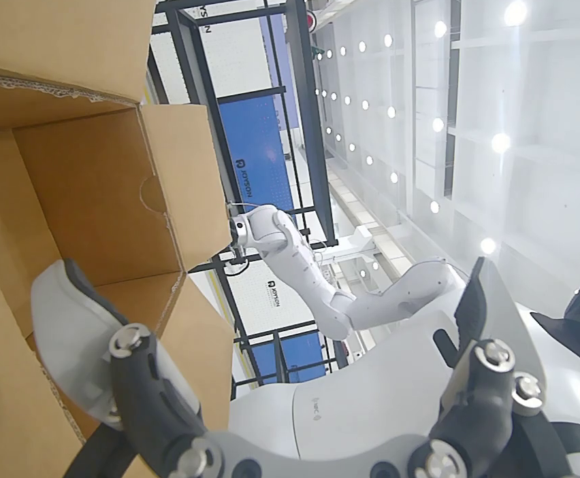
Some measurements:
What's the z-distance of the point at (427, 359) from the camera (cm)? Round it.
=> About 46cm
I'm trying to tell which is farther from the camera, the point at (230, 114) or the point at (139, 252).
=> The point at (230, 114)
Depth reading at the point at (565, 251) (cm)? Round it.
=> About 419cm
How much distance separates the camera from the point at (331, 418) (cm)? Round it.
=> About 48cm
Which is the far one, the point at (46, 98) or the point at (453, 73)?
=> The point at (453, 73)
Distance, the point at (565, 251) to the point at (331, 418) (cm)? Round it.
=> About 533cm
